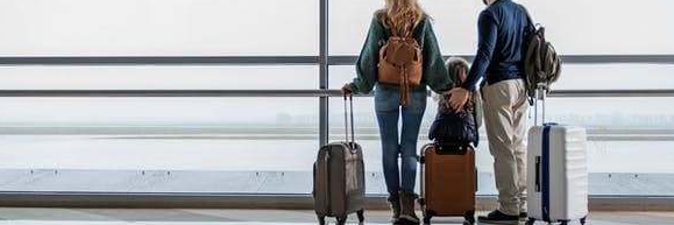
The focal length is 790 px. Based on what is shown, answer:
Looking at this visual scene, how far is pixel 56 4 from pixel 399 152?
279cm

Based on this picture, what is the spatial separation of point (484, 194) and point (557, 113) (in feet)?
2.53

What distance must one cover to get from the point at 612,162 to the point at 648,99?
655 mm

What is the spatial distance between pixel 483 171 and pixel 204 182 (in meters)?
2.25

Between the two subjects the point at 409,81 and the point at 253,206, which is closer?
the point at 409,81

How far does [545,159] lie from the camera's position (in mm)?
4097

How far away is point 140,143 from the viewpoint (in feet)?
19.1

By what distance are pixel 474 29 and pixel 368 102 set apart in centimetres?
87

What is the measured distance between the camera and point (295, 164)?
5517 millimetres

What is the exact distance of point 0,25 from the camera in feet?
18.2

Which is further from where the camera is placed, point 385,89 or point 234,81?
point 234,81

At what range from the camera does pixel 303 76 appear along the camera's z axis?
17.2 feet

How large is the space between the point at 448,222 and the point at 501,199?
32 centimetres

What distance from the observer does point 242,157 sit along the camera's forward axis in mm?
6103

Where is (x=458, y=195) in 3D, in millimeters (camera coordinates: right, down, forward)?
(654, 446, 4272)

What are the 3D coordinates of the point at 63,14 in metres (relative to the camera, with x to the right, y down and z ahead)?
(-1.91, -0.68, 5.56)

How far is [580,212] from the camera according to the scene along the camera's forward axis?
4.14 meters

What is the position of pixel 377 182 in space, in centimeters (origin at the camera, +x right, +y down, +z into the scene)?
(31, 53, 596)

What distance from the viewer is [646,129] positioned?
635 cm

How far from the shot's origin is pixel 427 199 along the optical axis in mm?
4314

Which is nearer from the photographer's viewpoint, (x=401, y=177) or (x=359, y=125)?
(x=401, y=177)
